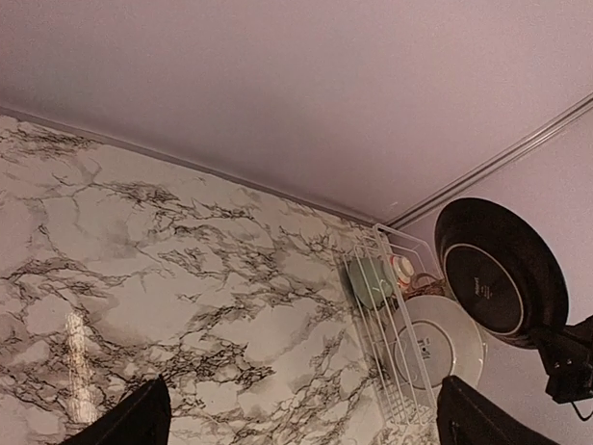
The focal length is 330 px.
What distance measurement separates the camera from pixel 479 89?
52.4cm

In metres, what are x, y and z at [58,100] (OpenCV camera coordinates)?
(-0.313, -0.162, 0.328)

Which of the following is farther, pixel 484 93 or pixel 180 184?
pixel 484 93

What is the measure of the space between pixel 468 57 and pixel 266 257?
1.583ft

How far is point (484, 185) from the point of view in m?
0.805

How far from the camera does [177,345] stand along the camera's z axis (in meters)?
0.336

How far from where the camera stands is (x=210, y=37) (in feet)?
1.111

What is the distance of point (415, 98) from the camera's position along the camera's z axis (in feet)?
1.708

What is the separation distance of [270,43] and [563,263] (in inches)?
31.76

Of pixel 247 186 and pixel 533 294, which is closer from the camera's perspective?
pixel 533 294

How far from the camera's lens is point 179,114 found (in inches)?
16.80

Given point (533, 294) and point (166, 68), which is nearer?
point (533, 294)

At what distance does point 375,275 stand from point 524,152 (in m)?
0.567

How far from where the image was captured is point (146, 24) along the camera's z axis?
0.296 meters

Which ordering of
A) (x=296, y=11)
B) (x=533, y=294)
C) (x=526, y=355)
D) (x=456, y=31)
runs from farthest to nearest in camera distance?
(x=526, y=355) → (x=456, y=31) → (x=296, y=11) → (x=533, y=294)

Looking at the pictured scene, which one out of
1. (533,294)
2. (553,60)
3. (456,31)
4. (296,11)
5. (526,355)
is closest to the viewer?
(533,294)

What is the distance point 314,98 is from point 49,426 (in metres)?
0.527

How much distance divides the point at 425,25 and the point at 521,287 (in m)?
0.369

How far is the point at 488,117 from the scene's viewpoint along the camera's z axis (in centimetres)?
61.0

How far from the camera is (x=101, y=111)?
372mm

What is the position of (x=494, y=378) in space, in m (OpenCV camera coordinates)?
(0.514, 0.400, 0.669)

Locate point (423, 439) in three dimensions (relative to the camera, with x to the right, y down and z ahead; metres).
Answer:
(0.281, 0.480, 0.573)

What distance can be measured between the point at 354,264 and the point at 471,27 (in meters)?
0.487
